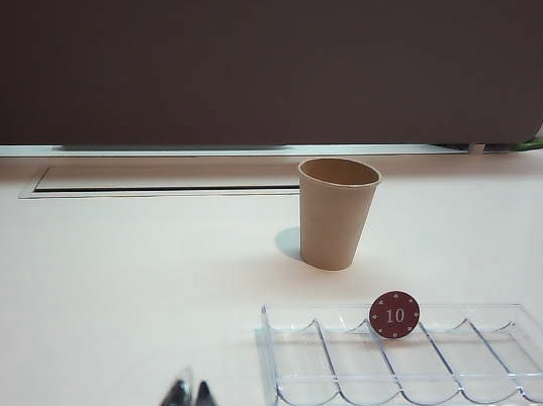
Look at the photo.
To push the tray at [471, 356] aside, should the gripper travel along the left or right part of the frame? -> right
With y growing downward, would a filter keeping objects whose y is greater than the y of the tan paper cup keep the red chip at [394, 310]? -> yes
